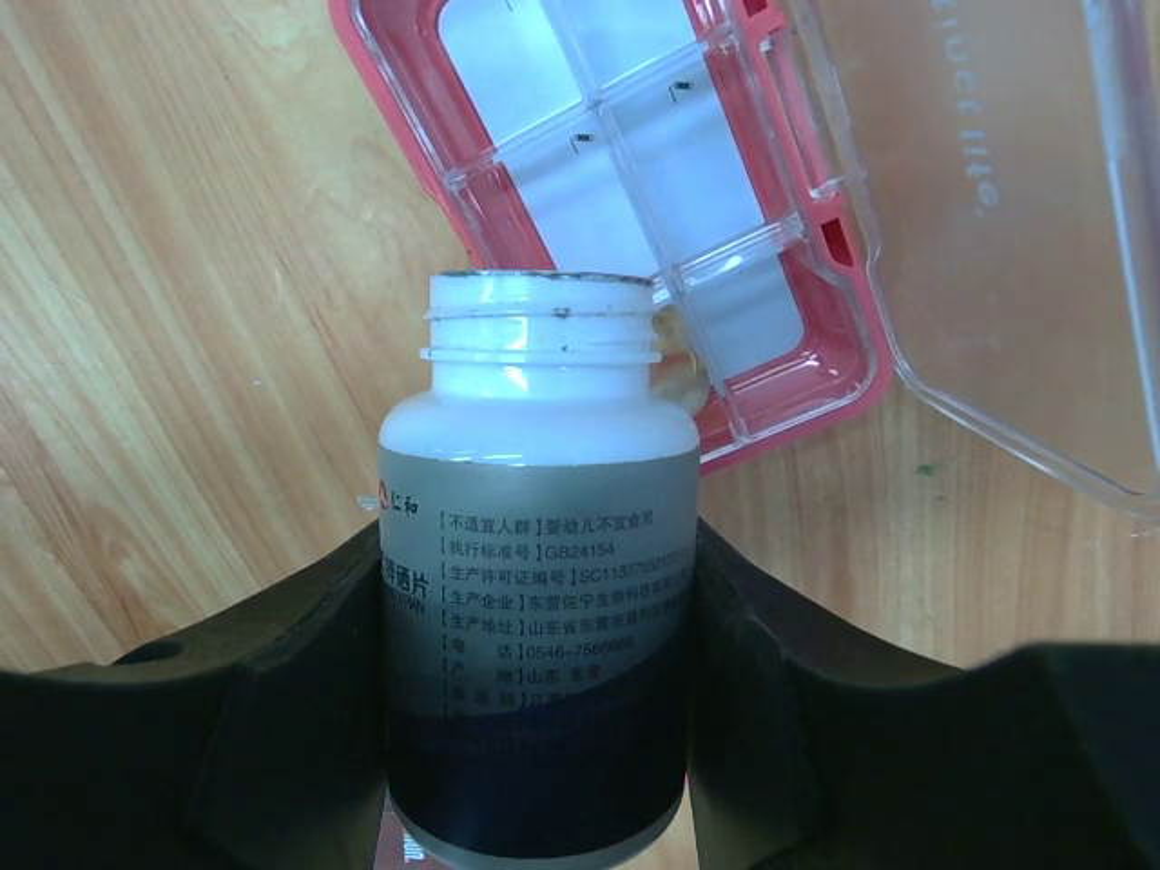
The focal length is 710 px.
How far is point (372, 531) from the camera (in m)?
0.13
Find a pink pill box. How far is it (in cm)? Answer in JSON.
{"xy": [863, 191], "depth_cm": 12.0}
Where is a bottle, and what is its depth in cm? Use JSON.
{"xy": [537, 475], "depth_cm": 8.9}
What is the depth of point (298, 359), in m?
0.16
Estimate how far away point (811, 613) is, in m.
0.09
